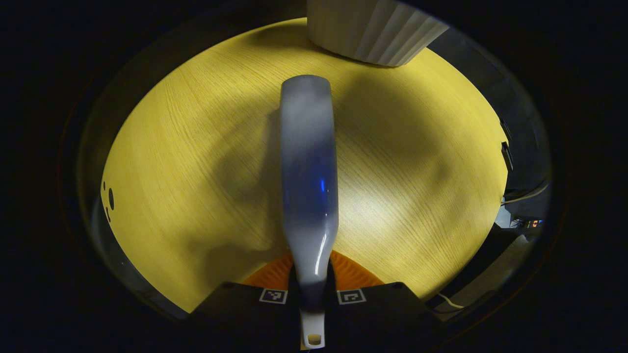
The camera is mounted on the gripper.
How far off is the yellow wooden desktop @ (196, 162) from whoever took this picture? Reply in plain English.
Approximately 14.9 cm.

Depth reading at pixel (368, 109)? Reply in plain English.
It's roughly 15.6 cm from the lens.

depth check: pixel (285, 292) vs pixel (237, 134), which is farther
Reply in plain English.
My answer is pixel (237, 134).

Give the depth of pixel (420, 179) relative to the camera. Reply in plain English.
About 15.9 cm from the camera.

